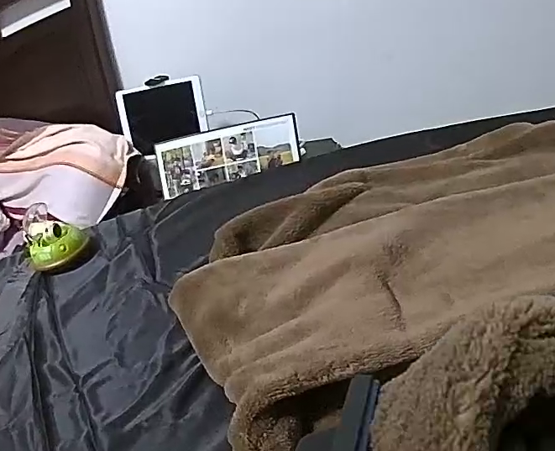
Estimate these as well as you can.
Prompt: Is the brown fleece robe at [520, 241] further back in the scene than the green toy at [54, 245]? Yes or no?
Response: no

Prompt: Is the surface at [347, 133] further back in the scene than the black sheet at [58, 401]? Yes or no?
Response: yes

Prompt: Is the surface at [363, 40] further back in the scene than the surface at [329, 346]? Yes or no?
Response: yes

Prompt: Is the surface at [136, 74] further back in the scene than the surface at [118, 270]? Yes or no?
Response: yes

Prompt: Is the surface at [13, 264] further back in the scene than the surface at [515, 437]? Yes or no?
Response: yes

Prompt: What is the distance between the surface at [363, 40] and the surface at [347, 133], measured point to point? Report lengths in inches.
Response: 8.9 inches or so.

